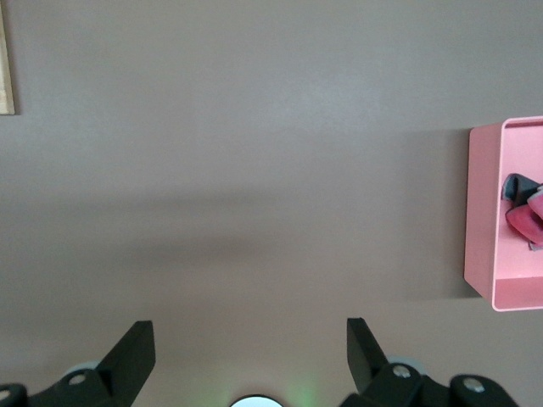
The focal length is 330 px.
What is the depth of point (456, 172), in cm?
61.3
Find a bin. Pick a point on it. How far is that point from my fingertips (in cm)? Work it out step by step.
Where the fingertips would meet: pixel (251, 324), depth ≈ 16.4 cm
Bin: pixel (480, 213), depth ≈ 58.5 cm
Ahead = object depth - fingertip depth = 58.5 - 16.4 = 42.1 cm
Right of the fingertips ≈ 38.3 cm
Down from the fingertips ≈ -4.5 cm
Distance = √(ahead² + right² + down²) = √(42.1² + 38.3² + (-4.5)²) = 57.1 cm
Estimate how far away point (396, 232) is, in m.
0.635
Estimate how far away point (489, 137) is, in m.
0.546
